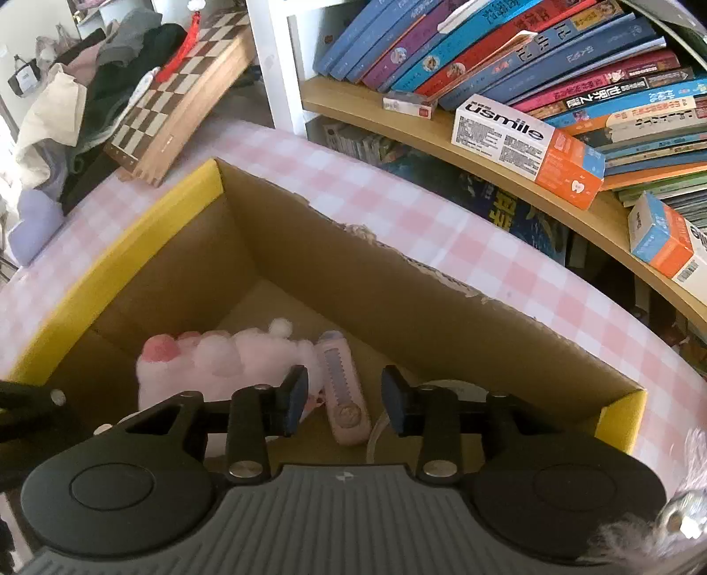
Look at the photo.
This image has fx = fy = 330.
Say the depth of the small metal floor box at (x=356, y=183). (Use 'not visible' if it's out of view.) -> not visible
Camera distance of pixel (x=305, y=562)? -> 35 mm.
